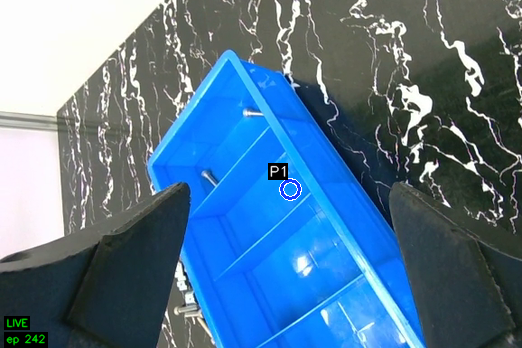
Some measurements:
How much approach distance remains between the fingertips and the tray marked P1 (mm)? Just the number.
144
